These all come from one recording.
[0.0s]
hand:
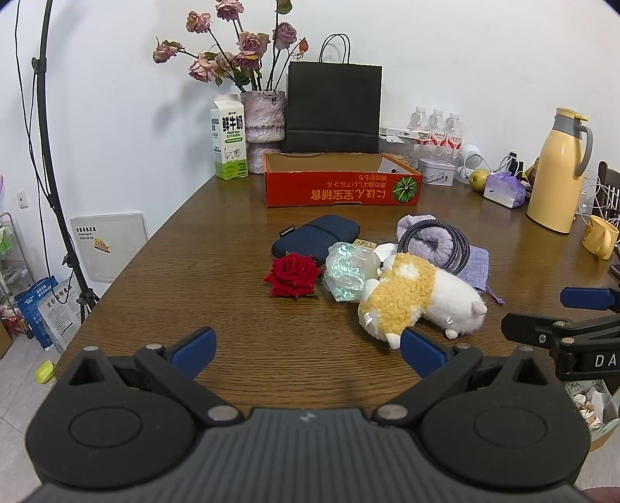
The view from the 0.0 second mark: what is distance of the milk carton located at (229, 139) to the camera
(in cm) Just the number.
68.9
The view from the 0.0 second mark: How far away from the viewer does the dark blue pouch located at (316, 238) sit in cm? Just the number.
37.9
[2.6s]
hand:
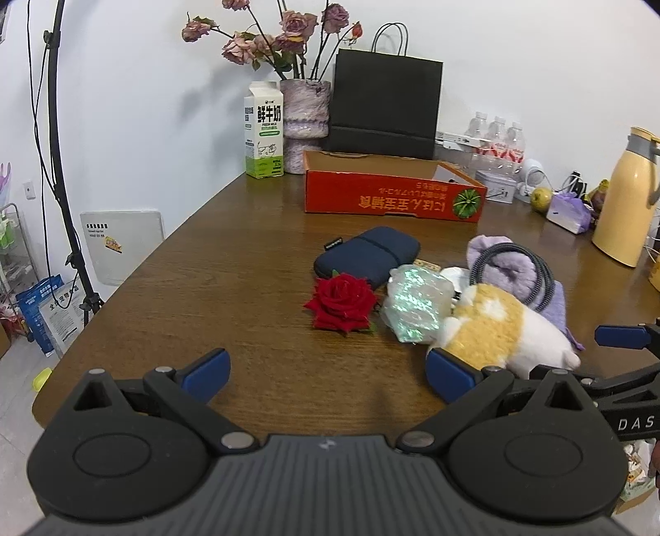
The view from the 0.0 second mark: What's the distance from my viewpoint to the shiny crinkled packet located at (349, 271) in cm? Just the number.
28.2
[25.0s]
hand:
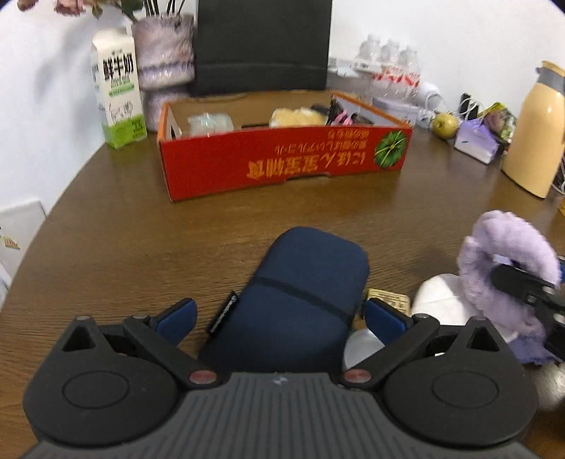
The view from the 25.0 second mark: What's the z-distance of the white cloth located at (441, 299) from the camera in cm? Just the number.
16.2
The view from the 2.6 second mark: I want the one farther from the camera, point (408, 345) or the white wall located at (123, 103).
white wall located at (123, 103)
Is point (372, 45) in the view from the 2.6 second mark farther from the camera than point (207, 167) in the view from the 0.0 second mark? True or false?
False.
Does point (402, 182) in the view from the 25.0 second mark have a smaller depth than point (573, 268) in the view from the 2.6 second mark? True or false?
True.
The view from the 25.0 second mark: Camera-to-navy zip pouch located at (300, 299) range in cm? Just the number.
12.9
